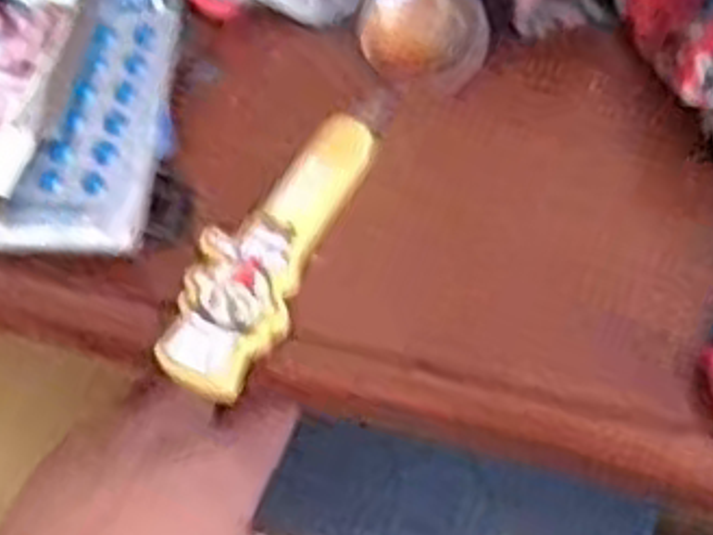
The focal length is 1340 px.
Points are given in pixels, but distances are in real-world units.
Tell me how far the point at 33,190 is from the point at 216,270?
5.7cm

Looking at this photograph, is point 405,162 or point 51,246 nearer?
point 51,246

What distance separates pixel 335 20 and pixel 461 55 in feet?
0.14

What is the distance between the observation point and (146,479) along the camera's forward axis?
41.2 cm

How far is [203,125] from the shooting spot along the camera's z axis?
42.1 centimetres

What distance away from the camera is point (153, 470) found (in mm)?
415

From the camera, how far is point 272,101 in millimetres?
427

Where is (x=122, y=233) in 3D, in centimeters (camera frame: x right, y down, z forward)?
(-6.6, -0.9, 37.3)

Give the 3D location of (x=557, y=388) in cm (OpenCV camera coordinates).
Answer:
(6.1, 3.7, 41.4)

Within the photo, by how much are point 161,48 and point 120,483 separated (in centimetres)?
13.4

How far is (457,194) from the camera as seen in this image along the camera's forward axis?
0.42m

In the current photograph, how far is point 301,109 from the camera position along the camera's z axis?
0.43 m

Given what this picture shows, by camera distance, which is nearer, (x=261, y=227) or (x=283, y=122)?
(x=261, y=227)

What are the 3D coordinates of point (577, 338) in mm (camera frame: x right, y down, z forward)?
(67, 22, 413)

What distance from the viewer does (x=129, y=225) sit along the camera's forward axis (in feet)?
1.23

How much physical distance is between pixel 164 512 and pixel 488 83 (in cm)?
16.7

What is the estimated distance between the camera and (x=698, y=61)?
0.38m

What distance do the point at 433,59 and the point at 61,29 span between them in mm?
116

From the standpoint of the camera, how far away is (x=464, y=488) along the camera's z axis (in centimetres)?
47.9

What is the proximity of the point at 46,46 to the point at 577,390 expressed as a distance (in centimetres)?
19.3

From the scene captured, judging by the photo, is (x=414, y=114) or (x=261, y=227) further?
(x=414, y=114)
